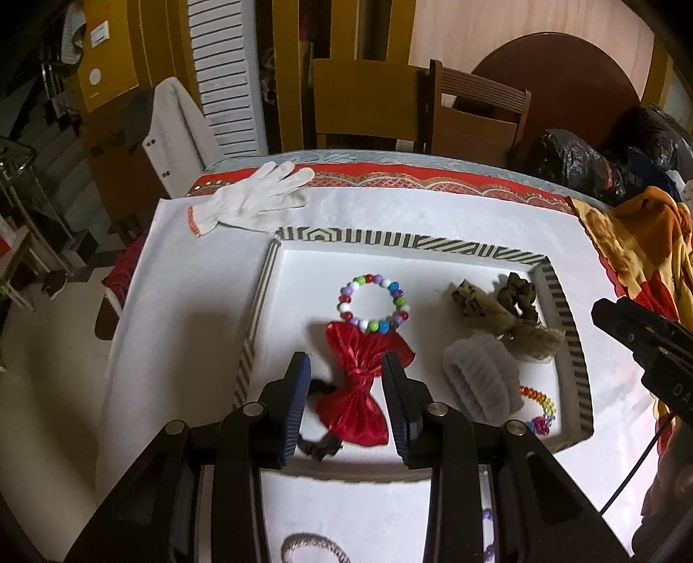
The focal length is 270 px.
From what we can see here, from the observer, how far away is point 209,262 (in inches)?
11.30

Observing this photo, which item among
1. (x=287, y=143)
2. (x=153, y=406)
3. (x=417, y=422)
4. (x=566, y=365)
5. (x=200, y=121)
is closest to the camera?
(x=417, y=422)

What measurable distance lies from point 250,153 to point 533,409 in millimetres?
1079

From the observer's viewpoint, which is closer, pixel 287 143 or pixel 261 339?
pixel 261 339

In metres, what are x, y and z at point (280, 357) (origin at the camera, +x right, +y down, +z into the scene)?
(-0.059, 0.060, 0.228)

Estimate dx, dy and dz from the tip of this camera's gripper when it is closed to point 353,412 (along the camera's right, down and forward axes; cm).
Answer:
(0.5, 5.6, 5.4)

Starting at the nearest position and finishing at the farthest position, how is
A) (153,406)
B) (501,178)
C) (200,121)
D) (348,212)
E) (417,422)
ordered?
(417,422) < (153,406) < (348,212) < (501,178) < (200,121)

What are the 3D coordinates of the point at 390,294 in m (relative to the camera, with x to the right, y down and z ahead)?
(0.044, 0.004, 0.268)

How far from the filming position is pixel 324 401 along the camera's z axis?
0.173 metres

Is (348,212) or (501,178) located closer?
(348,212)

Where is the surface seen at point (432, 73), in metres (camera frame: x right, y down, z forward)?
(0.247, -0.633, 0.555)

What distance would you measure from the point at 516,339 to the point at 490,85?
822 mm

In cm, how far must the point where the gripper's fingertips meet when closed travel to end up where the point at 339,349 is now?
7.0

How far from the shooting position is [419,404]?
3.17 inches

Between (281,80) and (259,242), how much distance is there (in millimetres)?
725

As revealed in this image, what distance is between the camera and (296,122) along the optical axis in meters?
0.790

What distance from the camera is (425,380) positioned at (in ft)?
0.722

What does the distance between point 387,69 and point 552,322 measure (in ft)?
2.627

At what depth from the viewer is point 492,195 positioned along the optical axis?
397mm

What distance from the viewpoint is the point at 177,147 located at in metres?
0.605

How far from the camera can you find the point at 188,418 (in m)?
0.190

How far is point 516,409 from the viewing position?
17.3cm

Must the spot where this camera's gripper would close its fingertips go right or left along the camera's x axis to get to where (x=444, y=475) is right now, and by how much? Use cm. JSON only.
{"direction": "right", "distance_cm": 2.4}

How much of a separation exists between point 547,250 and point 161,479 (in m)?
0.480

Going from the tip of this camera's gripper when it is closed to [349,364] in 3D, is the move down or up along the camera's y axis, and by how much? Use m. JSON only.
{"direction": "down", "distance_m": 0.022}

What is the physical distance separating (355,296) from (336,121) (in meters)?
0.736

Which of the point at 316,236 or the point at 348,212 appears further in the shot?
the point at 348,212
